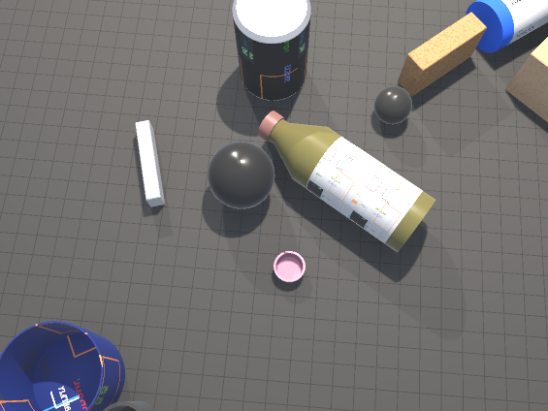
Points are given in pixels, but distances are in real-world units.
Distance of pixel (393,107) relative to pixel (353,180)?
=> about 10.7 centimeters
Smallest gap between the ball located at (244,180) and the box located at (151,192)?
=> about 5.1 centimeters
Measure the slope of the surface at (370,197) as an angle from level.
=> about 26°
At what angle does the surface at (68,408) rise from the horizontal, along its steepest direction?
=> about 0°
